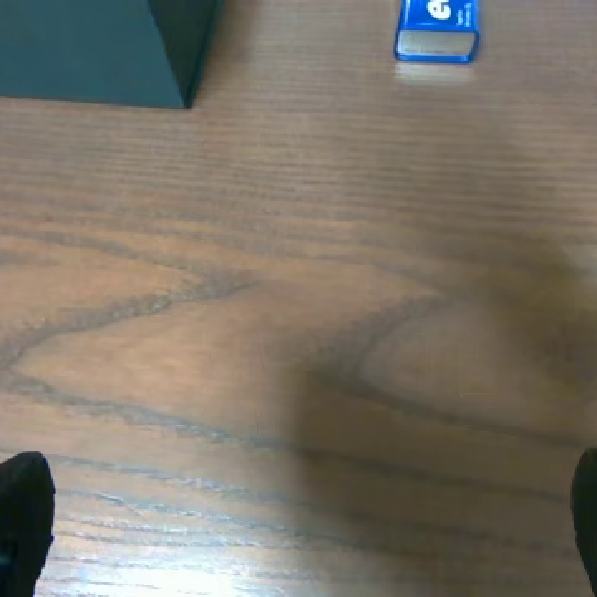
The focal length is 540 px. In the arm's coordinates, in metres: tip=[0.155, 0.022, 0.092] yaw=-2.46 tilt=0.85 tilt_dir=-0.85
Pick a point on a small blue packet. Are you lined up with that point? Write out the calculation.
Small blue packet: pixel (436, 35)
Spot straight below the gripper: (320, 516)
Gap right in the image ≈ 0.057 m
Gap up in the image ≈ 0.206 m
Image right, in the arm's axes = (cos(yaw), sin(yaw)) = (cos(-2.46), sin(-2.46)) = (-0.777, -0.630)
Image up, in the arm's axes = (-sin(yaw), cos(yaw)) = (0.630, -0.777)
Move = gap right * image right + gap up * image up = 0.057 * (-0.777, -0.630) + 0.206 * (0.630, -0.777) = (0.085, -0.196) m
Target = tip + move = (0.155, 0.022) + (0.085, -0.196) = (0.240, -0.174) m
Distance to move = sqrt(0.085^2 + (-0.196)^2) = 0.214 m
Lined up (within 0.02 m)? 0.214 >= 0.02, so no
